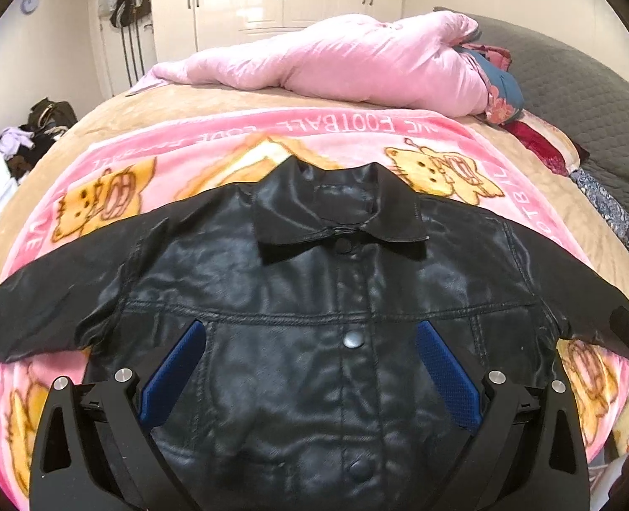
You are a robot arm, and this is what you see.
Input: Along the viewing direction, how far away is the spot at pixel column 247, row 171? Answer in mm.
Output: 358 millimetres
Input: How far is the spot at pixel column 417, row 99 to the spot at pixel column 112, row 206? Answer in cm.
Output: 77.6 centimetres
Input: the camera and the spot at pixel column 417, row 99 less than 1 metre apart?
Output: yes
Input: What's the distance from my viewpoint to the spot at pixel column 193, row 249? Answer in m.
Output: 0.242 metres
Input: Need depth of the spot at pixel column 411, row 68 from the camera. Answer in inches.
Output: 20.7 inches
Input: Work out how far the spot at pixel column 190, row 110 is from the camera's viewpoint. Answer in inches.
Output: 23.9 inches
